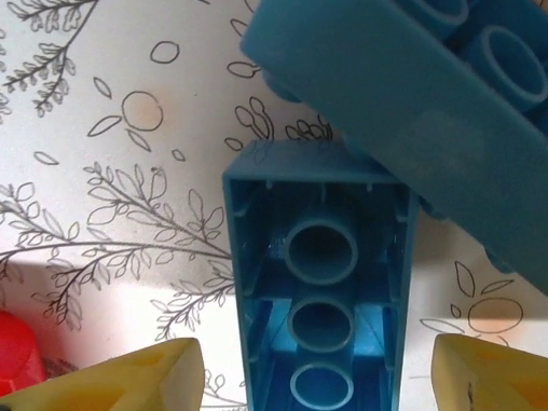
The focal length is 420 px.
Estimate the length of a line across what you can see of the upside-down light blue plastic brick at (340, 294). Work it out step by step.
True size ≈ 3.0 cm
Opposite edges: (236, 286), (407, 300)
Size in pixels = √((407 − 236)² + (300 − 286)²) = 172 px
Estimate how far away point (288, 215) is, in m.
0.089
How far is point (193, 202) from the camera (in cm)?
9.7
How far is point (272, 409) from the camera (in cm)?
9.5
